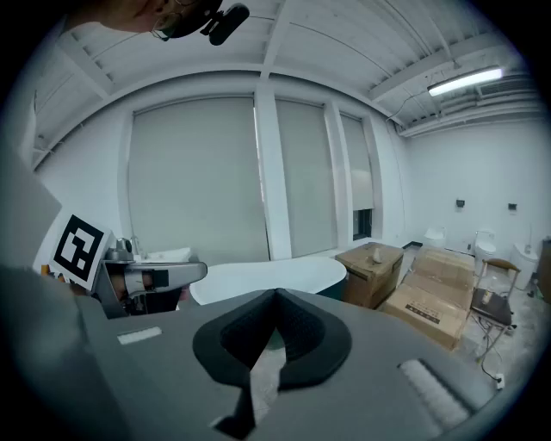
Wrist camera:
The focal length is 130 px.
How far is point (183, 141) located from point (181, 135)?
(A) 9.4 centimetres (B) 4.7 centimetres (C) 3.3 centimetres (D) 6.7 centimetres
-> A
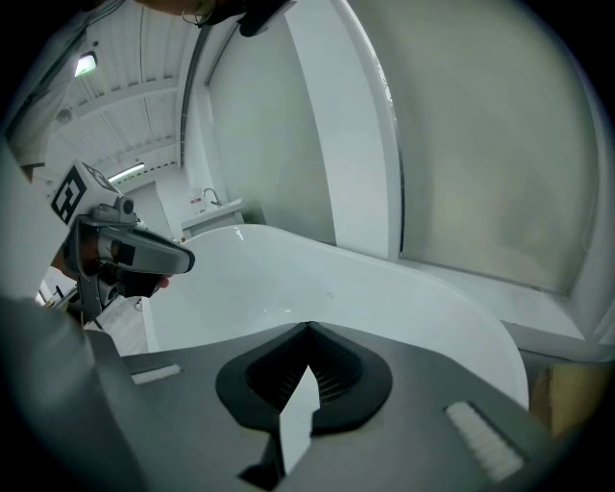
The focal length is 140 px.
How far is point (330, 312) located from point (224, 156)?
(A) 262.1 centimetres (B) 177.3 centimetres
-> B
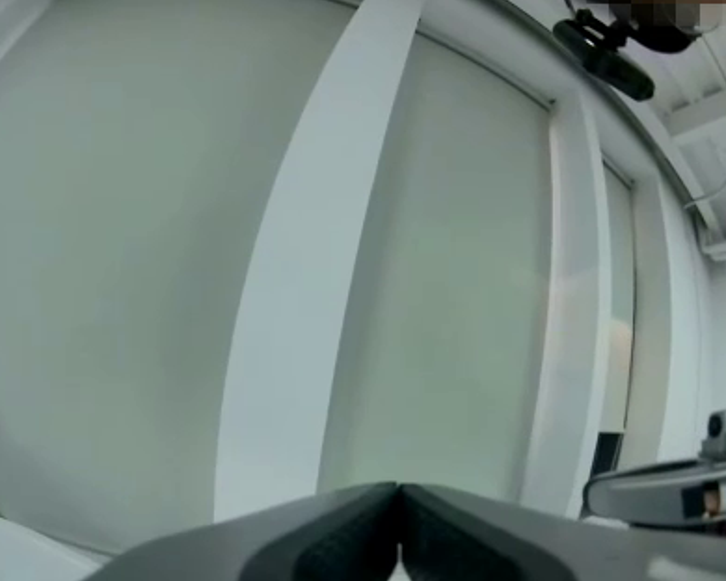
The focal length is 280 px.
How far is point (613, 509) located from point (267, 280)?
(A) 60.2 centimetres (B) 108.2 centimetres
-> A
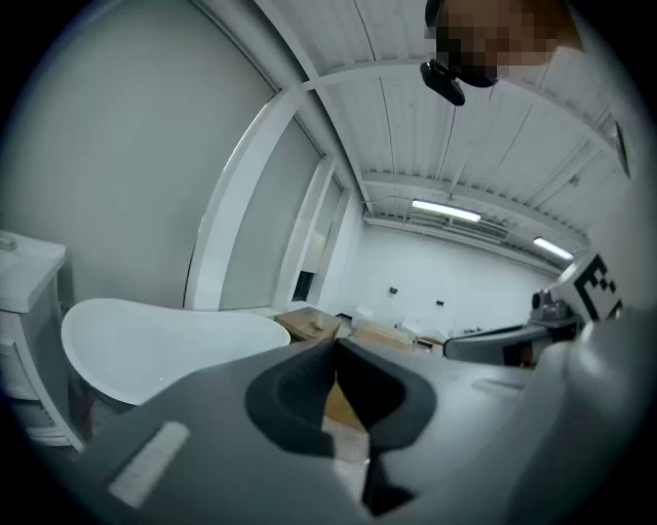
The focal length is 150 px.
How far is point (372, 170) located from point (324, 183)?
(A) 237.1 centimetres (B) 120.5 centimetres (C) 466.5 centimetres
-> B
